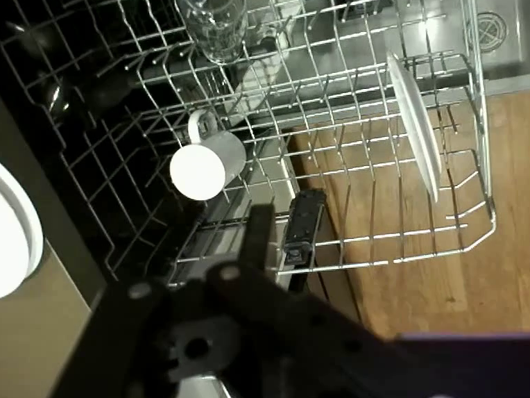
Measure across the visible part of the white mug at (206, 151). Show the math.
Physical size ≈ 11.5 cm
Edges: (174, 184), (228, 131)
Size in pixels = √((228 − 174)² + (184 − 131)²) = 76 px
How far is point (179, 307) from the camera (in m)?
0.112
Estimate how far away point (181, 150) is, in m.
0.705
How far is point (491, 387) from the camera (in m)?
0.085
